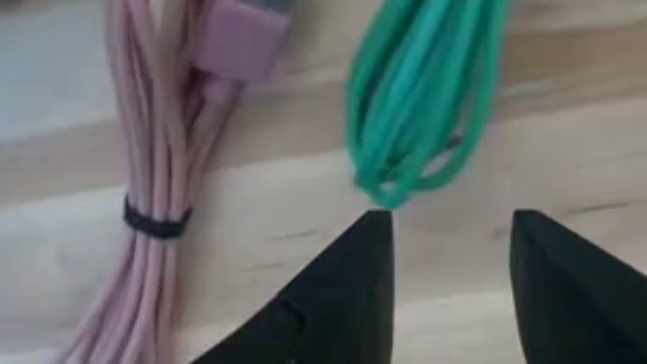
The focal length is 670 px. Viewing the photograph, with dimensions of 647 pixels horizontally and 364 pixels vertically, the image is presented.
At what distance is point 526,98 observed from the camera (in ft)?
0.463

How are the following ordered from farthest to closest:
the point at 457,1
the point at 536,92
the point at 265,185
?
the point at 265,185 → the point at 536,92 → the point at 457,1

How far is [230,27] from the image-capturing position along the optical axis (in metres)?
0.132

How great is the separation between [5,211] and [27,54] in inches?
1.79

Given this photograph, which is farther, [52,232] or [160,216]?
[52,232]

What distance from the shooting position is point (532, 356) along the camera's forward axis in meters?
0.093

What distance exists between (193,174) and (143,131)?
0.015 m

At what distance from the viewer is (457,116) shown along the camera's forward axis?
5.22 inches

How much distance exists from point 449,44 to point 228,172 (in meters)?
0.065

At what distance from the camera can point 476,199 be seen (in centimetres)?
15.5

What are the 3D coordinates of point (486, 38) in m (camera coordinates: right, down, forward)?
(0.031, -0.027, 0.124)

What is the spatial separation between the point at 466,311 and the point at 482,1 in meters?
0.085

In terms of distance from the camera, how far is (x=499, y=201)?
0.154 m

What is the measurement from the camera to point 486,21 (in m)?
0.122

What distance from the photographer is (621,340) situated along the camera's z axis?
64mm

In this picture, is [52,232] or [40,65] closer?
[40,65]

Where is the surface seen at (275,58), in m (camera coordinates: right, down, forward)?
(-0.009, -0.025, 0.137)

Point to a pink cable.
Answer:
(168,141)

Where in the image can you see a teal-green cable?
(447, 17)
